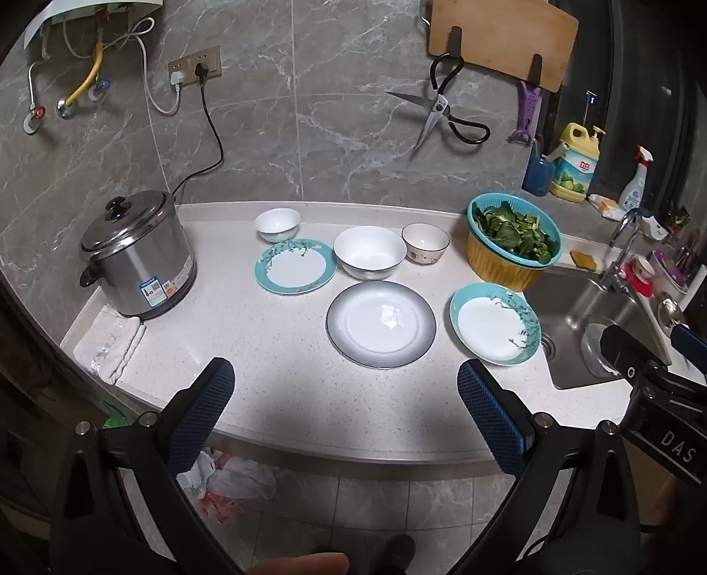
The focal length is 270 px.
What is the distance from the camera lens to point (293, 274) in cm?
61.2

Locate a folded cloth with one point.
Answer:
(111, 343)

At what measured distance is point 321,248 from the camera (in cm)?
66.7

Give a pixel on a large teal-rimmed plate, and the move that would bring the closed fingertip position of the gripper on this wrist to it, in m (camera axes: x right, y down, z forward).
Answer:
[496, 324], offset (0.321, 0.044, 0.378)

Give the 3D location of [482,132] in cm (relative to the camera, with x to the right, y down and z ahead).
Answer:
(33.3, -37.5, 51.9)

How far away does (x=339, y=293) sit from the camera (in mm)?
552

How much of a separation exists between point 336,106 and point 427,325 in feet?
1.73

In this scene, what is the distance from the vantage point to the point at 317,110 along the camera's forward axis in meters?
0.55

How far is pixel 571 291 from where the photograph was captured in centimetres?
69.1

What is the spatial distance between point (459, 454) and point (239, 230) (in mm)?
764

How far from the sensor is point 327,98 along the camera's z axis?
1.719ft

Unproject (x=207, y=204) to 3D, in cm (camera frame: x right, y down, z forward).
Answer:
(-42.9, -25.9, 74.7)

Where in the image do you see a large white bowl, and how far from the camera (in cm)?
[369, 252], 66.9 cm

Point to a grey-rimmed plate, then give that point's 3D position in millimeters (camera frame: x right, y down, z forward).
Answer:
[381, 324], at (70, 71, 512)

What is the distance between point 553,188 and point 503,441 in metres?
0.86

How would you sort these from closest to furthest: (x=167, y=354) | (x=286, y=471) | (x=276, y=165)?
(x=167, y=354) < (x=276, y=165) < (x=286, y=471)

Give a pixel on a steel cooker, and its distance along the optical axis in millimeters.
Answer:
(139, 254), 414 millimeters

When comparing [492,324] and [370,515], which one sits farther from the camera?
[370,515]

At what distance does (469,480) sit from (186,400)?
1.33 metres

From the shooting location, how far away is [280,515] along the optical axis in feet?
2.73

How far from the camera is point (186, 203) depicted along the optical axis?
76.2 cm

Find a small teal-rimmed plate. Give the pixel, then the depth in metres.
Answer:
(295,266), 0.631 metres
